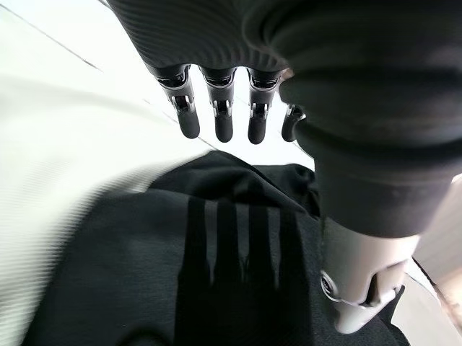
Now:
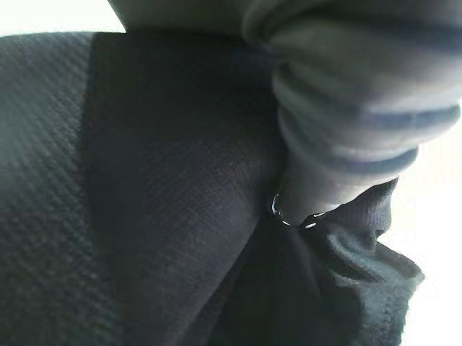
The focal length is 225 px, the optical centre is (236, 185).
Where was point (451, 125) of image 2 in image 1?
out of view
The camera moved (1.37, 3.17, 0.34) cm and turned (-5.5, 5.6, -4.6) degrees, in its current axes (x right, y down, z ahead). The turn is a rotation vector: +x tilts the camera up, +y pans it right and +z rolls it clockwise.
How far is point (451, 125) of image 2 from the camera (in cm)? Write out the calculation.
Same point in image 1: out of view, so can't triangulate
Estimated depth ≈ 6.1 cm
